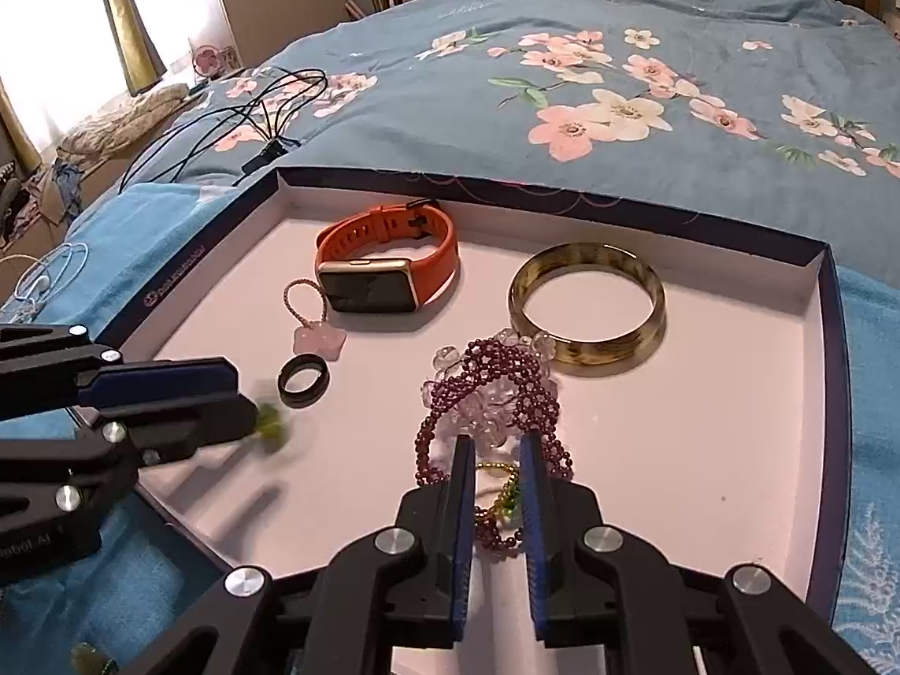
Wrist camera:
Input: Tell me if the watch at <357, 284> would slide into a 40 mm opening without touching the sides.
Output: no
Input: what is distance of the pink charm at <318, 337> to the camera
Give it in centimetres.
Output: 19 cm
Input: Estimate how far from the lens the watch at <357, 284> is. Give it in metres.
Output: 0.19 m
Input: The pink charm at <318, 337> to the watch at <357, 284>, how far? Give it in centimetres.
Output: 3 cm
